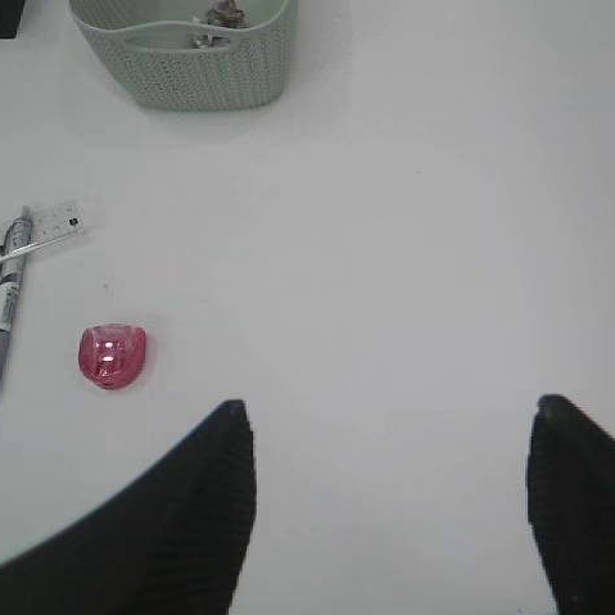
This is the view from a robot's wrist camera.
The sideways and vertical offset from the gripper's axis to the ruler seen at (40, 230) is 239 millimeters to the left and 78 millimeters down.
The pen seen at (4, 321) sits 386 millimeters from the gripper's fingertips.
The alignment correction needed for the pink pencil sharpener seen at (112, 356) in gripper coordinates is 169 millimeters to the left and 133 millimeters down.
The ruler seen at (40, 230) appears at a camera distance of 447 millimeters.
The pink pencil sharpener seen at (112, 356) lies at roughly 397 millimeters from the camera.
